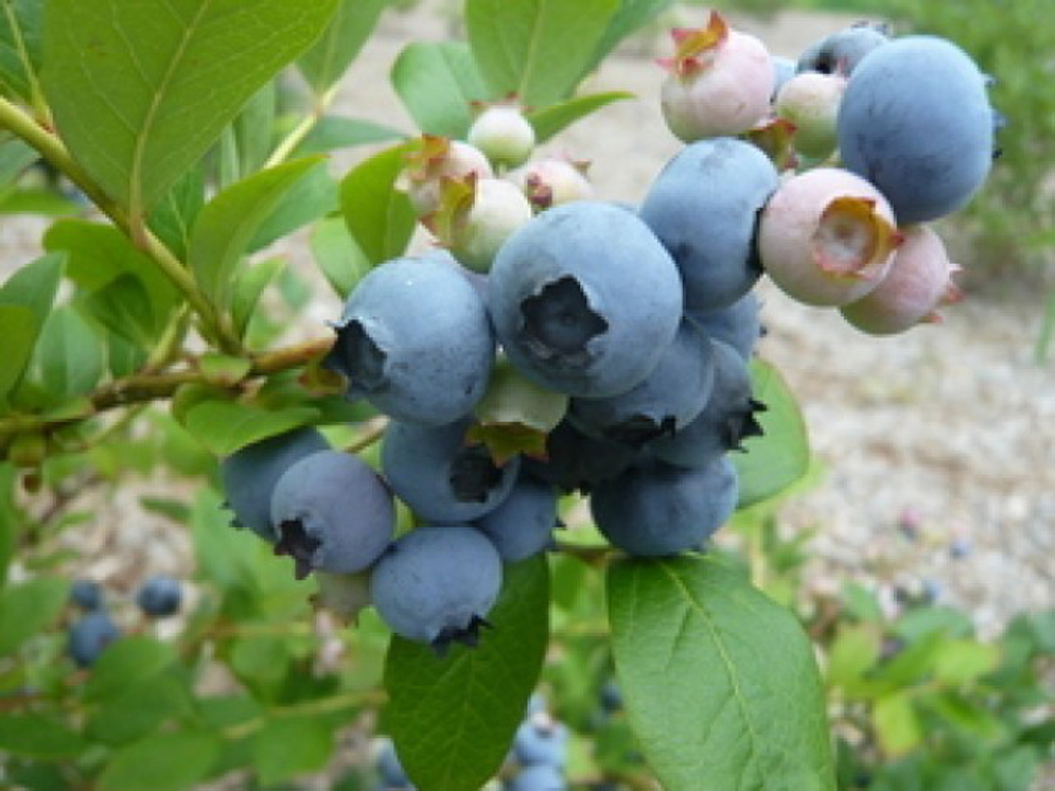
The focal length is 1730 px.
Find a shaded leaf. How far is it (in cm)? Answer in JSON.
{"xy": [379, 205], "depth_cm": 17.6}
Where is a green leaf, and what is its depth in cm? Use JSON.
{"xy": [237, 225], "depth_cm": 16.1}
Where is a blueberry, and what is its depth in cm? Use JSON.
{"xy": [585, 299], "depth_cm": 13.3}
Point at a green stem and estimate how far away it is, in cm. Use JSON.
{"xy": [302, 130], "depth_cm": 20.9}
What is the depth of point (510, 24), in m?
0.194
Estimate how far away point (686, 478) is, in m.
0.164
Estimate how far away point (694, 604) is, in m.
0.168
